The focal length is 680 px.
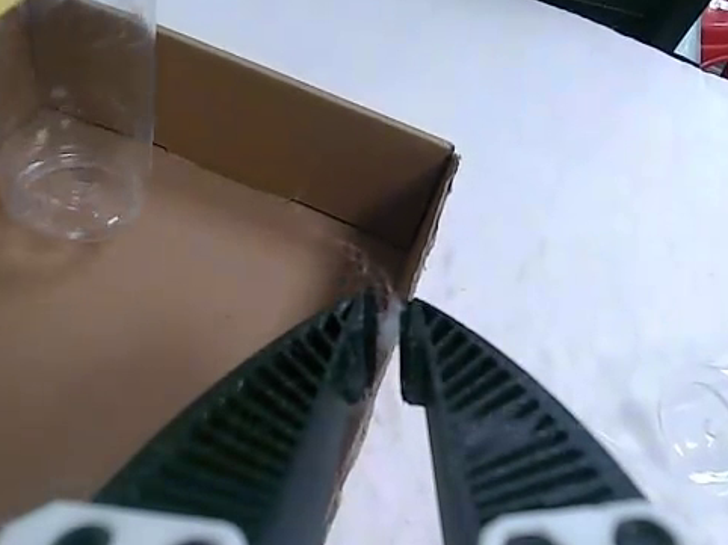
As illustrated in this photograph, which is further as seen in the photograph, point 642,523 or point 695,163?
point 695,163

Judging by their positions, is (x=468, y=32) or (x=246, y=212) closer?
(x=246, y=212)

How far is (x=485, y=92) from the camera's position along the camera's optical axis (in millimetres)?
368

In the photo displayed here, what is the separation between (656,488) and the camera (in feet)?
0.742

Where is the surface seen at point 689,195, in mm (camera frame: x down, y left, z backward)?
(-40, -170, -343)

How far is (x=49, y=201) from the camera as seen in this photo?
0.232 meters

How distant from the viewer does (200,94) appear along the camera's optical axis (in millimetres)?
248

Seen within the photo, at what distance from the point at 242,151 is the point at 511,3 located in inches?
10.54

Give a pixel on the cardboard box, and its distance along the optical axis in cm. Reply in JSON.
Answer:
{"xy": [287, 130], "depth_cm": 24.6}

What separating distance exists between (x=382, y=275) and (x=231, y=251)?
5.7 cm

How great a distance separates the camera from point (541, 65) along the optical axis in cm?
40.0

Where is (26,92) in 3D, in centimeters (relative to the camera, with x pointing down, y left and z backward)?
(-5.2, 9.6, -20.2)

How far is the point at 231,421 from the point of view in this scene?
104mm

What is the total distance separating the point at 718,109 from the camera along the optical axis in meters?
0.408

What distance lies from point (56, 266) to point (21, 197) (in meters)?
0.025

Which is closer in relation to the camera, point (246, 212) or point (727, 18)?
point (246, 212)

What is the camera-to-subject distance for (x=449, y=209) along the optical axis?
0.299 meters

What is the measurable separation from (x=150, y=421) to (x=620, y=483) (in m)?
0.155
